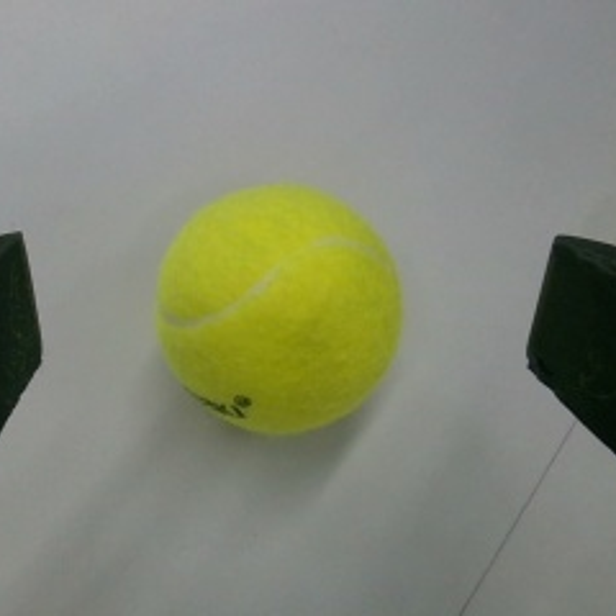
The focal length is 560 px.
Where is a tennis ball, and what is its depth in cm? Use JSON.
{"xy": [278, 322], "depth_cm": 12.1}
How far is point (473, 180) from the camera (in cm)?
21.8
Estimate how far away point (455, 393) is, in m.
0.182
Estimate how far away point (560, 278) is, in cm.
8.7
